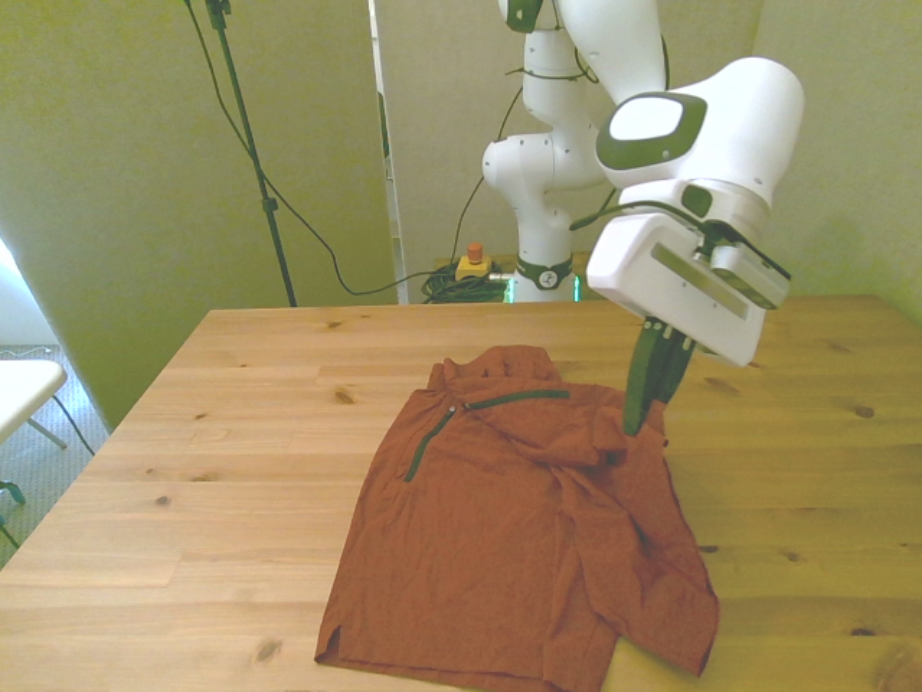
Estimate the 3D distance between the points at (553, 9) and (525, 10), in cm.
4.0
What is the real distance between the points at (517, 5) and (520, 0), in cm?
0.7
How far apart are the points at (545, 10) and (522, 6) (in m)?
0.034
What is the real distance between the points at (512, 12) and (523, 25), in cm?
2.7
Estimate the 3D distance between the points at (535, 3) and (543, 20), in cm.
3.1
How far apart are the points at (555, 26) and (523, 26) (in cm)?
4.6
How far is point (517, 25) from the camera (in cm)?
81.2
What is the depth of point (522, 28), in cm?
81.9
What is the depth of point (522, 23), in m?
0.806
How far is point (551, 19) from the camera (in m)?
0.797
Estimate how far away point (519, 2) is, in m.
0.773
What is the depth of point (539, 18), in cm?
79.5
